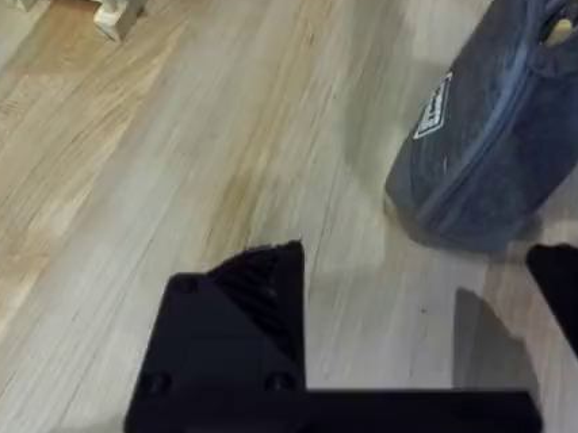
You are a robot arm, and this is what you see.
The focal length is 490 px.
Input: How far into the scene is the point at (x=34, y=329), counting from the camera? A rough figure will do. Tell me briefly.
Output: The point at (x=34, y=329) sits 25 centimeters from the camera.
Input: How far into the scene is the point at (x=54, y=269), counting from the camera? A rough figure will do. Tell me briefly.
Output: The point at (x=54, y=269) sits 27 centimeters from the camera.
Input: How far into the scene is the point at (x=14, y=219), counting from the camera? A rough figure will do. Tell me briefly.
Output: The point at (x=14, y=219) sits 27 centimeters from the camera.
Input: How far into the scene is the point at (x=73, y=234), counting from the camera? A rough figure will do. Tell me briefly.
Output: The point at (x=73, y=234) sits 27 centimeters from the camera.
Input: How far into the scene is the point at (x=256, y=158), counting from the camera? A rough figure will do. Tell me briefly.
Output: The point at (x=256, y=158) sits 30 centimeters from the camera.
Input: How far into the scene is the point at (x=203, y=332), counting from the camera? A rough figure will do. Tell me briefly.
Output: The point at (x=203, y=332) sits 12 centimeters from the camera.
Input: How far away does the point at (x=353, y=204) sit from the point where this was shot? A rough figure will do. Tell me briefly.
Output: Seen from the camera, the point at (x=353, y=204) lies at a depth of 29 centimeters.
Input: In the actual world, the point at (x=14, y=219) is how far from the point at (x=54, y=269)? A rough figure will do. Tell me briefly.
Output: Measured in 3D, the distance from the point at (x=14, y=219) to the point at (x=54, y=269) is 4 centimeters.
